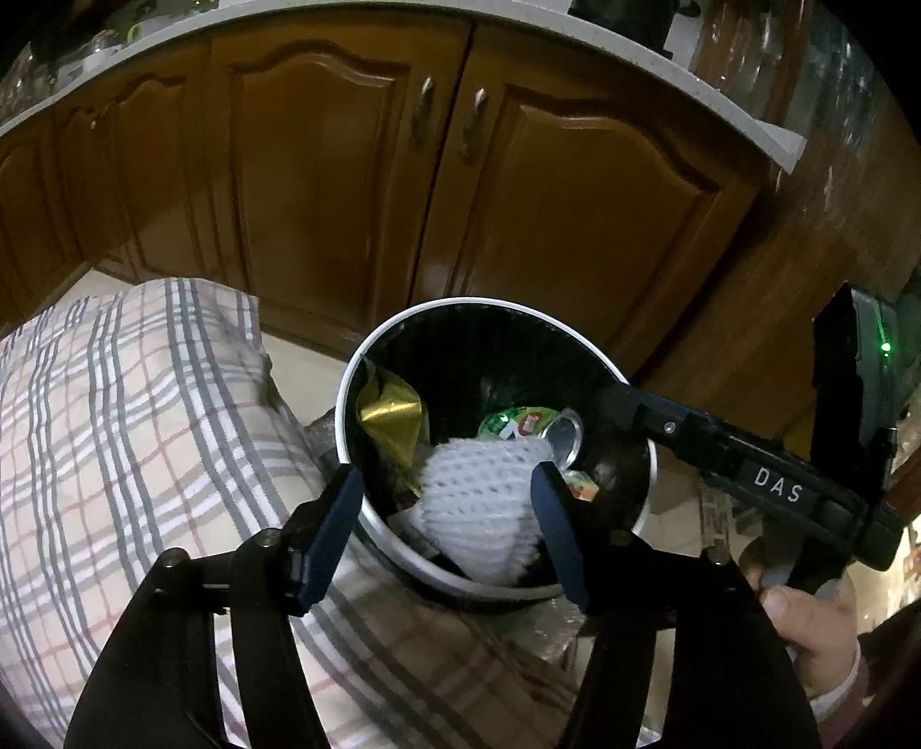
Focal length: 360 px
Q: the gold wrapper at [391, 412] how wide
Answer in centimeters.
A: About 4.0cm across.
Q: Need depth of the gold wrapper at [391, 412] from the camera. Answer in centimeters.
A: 17.8cm from the camera.
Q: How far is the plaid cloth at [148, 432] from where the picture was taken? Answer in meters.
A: The depth is 0.157m.
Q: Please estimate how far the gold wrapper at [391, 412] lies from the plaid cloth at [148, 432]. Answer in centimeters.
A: 15.2cm or so.
